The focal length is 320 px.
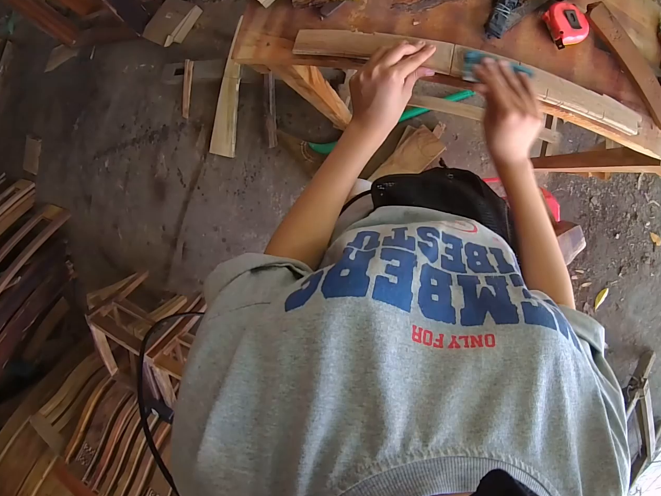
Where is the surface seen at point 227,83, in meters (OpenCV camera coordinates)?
(-0.479, -0.693, 1.204)

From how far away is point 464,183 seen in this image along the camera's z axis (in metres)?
0.38

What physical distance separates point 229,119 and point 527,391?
140.4 cm

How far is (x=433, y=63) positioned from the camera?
1.114 ft

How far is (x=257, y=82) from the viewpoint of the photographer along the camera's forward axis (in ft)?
3.88

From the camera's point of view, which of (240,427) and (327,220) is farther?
(327,220)

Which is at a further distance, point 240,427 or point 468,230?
point 468,230

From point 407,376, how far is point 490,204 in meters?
0.29

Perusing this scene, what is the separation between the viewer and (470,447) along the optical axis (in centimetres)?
14.5

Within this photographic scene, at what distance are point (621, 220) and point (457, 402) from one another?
152.8cm

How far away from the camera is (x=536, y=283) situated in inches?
12.89

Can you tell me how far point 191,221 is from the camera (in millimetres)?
1472

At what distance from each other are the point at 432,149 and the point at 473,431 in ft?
3.82

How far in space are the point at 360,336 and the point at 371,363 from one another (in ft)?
0.06

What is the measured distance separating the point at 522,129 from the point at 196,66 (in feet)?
4.67

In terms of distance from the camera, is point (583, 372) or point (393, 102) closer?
point (583, 372)

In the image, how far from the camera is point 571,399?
0.16 metres

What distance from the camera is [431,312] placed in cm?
21.4

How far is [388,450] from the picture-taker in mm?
145

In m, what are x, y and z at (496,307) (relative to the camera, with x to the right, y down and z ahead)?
(0.123, 0.045, 0.213)

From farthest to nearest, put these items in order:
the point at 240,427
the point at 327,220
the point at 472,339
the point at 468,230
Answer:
the point at 327,220 → the point at 468,230 → the point at 472,339 → the point at 240,427

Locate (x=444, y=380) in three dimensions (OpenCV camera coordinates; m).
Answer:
(0.068, 0.083, 0.177)

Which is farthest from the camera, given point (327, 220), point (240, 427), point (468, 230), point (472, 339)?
point (327, 220)
